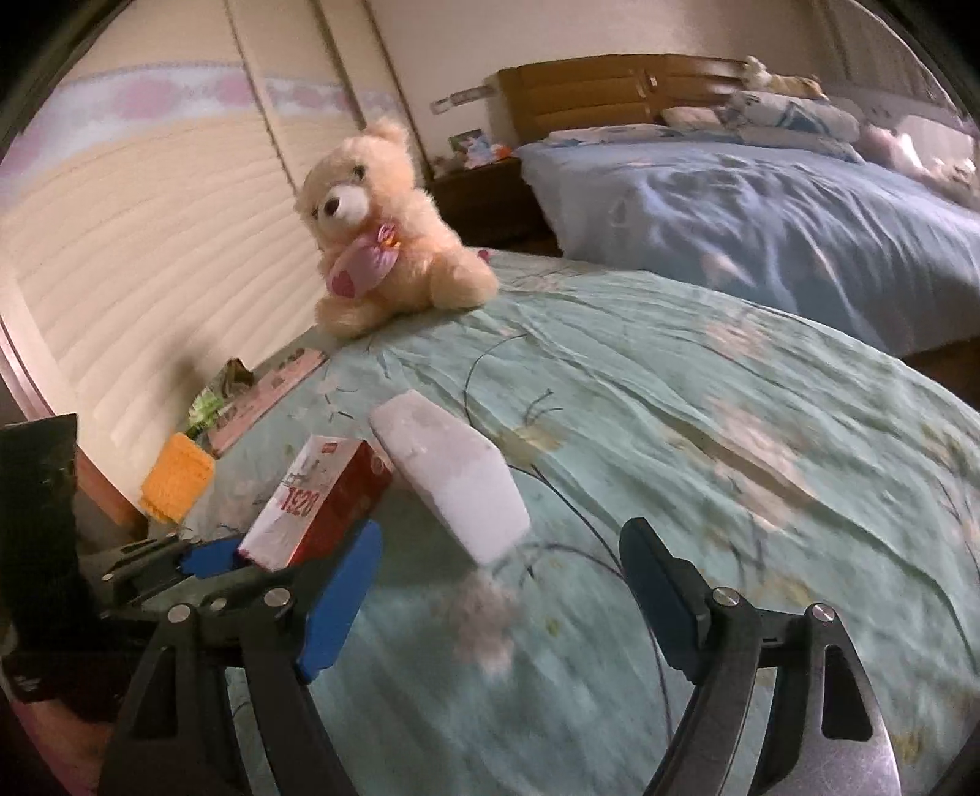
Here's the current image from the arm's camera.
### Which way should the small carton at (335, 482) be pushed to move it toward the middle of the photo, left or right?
Right.

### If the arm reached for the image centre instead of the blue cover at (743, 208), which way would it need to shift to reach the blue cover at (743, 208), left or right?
Right.

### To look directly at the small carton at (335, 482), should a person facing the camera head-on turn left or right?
Right.

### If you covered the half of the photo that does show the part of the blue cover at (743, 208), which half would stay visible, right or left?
Left.

